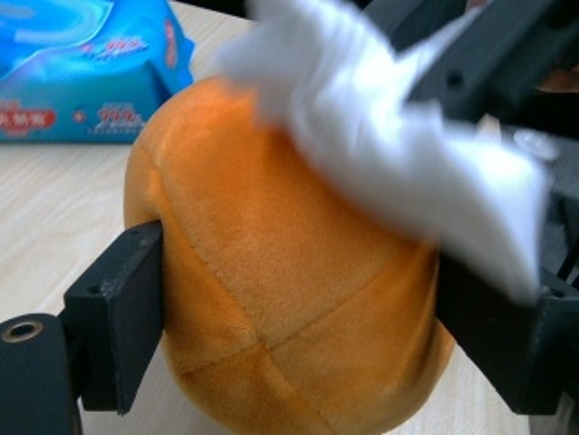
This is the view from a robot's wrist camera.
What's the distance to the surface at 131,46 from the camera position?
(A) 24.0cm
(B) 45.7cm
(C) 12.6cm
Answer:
A
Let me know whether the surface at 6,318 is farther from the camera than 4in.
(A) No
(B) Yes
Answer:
B
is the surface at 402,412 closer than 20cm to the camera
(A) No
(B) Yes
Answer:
B
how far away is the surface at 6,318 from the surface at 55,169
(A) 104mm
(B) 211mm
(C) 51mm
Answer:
A
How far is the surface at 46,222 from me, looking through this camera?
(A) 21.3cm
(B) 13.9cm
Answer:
A
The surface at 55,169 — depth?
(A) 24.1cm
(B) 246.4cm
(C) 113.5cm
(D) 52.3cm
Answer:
A
